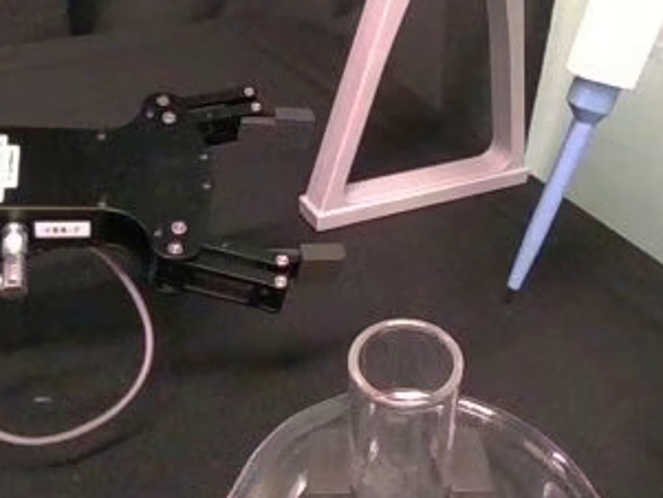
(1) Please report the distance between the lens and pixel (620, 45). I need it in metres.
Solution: 0.321 m
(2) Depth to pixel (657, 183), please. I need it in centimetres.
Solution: 87.1 cm
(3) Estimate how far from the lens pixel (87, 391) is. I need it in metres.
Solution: 0.401 m
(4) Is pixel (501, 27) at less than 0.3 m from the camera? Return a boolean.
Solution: False
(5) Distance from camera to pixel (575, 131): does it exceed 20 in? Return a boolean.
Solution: False
